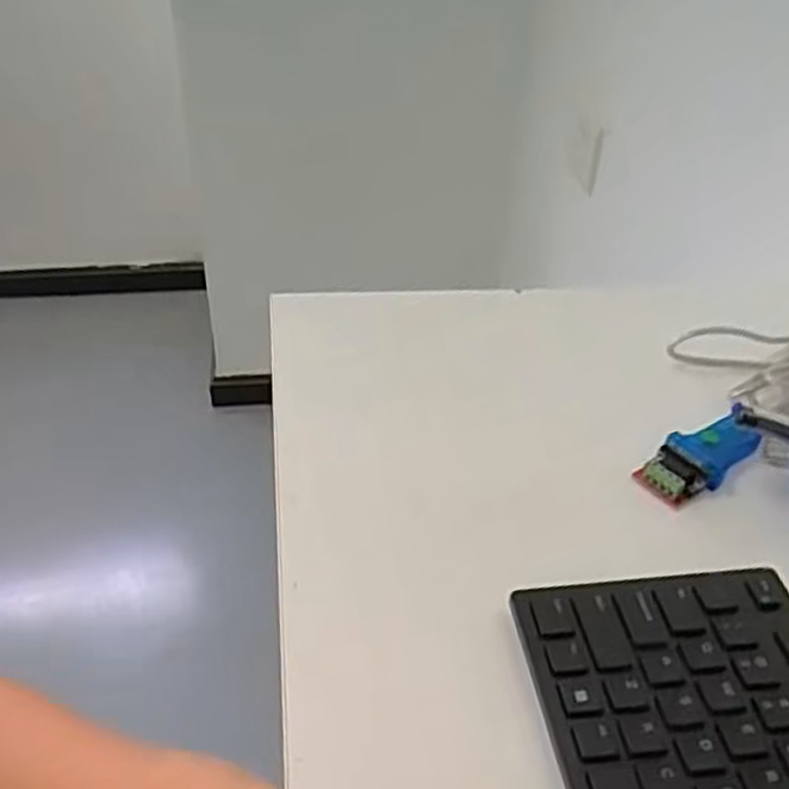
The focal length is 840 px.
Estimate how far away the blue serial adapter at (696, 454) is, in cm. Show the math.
Edge pixels: (656, 496), (736, 421)
True size: about 6.2 cm
Size in pixels = sqrt((736 - 656)^2 + (496 - 421)^2) = 110 px
Distance = focal length * true size / size in pixels = 840 * 6.2 / 110 = 47.3 cm
